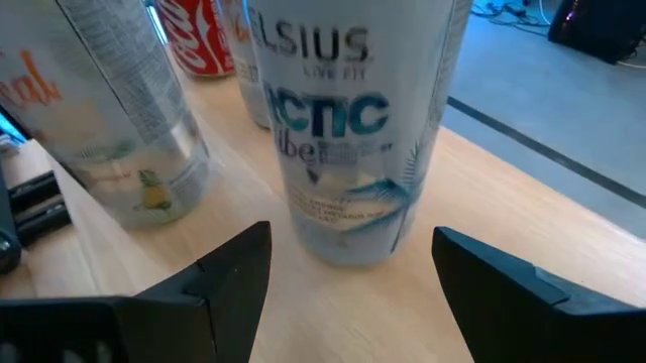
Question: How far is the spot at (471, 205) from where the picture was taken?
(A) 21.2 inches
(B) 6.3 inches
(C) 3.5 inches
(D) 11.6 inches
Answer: (B) 6.3 inches

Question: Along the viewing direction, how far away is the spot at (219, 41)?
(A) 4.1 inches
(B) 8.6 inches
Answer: (B) 8.6 inches

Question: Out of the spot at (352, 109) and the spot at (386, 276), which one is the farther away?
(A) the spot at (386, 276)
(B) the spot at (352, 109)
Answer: (A) the spot at (386, 276)

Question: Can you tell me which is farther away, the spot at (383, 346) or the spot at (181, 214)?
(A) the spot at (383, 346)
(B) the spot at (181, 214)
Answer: (B) the spot at (181, 214)

